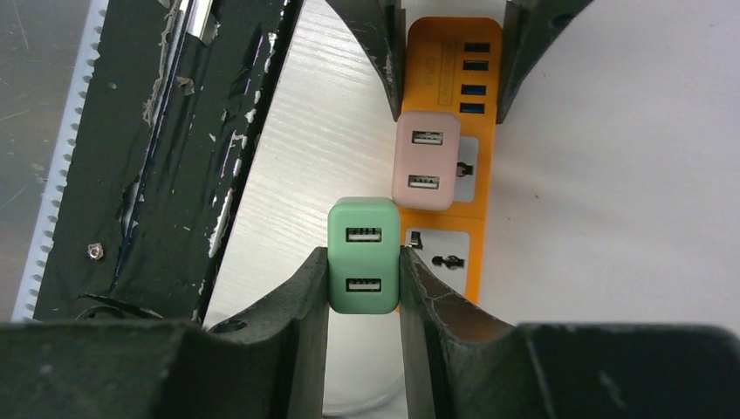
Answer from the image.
> The length of the plug @ x=363, y=240 is what? Measure in centimeters.
4.1 centimeters
> For my depth test, please say which of the plug @ x=363, y=240 and the orange socket strip @ x=453, y=50 is the farther object.
the orange socket strip
> gripper aperture needed for the plug @ x=363, y=240? Measure in centimeters.
2.4 centimeters
> Please compute the straight-line distance between the plug @ x=363, y=240 and the orange socket strip @ x=453, y=50. Measure in centimeters.
12.1 centimeters
